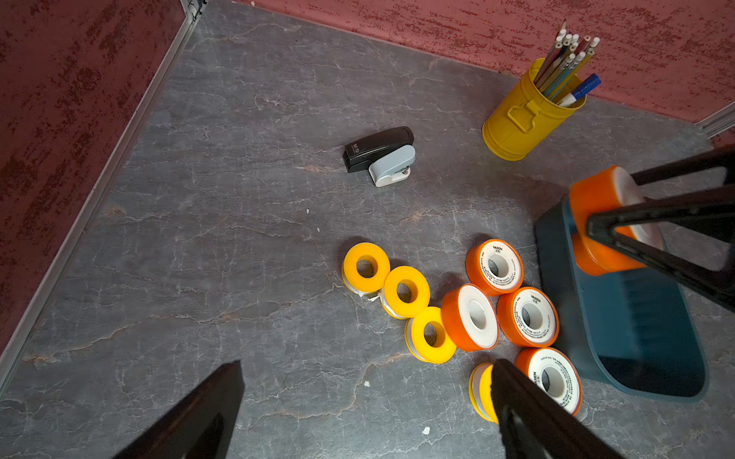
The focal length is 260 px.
Which way is the yellow pen bucket at (526, 117) from the fingertips, left or right, and how far? A rough figure will do. Don't use digits.
twenty-four centimetres right
Which way is the orange sealing tape roll at (494, 263) from the fingertips, left or right, and how far? A rough figure will do. Don't use digits.
nineteen centimetres right
